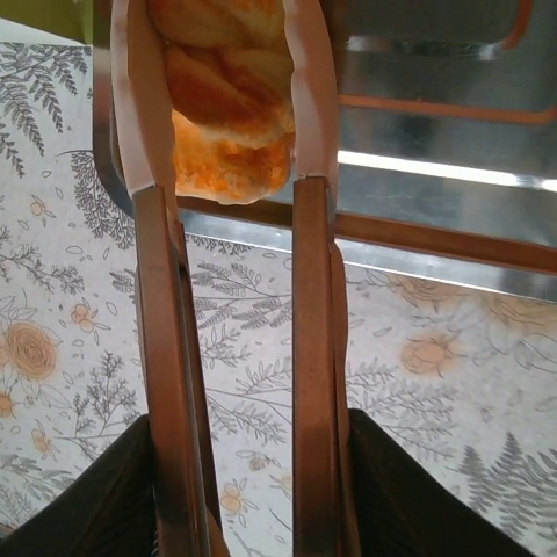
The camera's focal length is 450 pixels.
fingertip-to-tray seen at (425, 239) distance	0.131 m.
